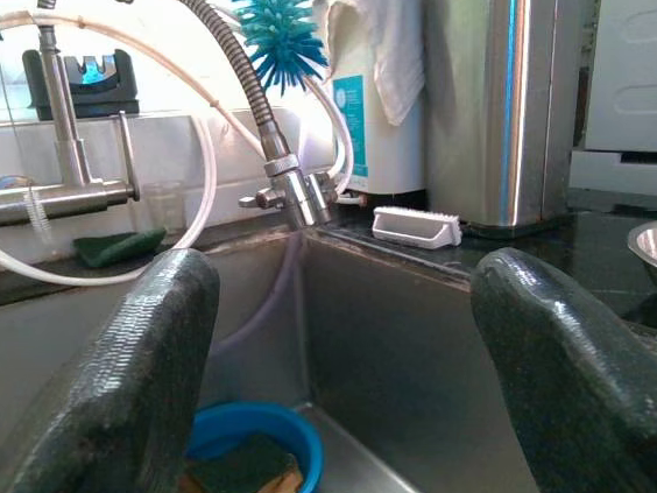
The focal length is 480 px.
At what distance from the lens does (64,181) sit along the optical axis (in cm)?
38.4

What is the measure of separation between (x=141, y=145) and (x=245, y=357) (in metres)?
0.241

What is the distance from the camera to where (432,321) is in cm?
36.2

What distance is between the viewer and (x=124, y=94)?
437 millimetres

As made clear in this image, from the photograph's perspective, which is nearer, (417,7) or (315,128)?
(417,7)

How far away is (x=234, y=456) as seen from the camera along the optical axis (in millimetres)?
455

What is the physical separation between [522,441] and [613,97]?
63.4 centimetres

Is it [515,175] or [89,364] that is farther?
[515,175]

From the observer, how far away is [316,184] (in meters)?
0.338

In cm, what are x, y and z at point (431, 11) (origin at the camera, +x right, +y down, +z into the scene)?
(9.2, -21.1, 41.6)

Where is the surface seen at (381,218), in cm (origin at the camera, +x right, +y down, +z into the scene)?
(4.9, -2.6, 43.6)

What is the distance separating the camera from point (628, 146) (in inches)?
22.91

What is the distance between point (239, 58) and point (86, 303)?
240 mm

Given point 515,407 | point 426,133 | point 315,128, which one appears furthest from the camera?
point 315,128

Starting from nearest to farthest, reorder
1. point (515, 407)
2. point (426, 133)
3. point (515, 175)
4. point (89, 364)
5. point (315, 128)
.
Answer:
point (89, 364) → point (515, 407) → point (515, 175) → point (426, 133) → point (315, 128)

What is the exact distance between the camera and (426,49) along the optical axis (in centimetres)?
43.0

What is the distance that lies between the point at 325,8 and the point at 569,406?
18.59 inches

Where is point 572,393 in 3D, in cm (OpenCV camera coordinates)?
(3.5, 2.1, 6.8)

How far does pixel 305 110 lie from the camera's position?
1.713ft

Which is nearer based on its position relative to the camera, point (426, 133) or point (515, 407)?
point (515, 407)

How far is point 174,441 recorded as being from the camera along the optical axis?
0.070m

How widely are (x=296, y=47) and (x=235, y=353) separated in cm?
30.8
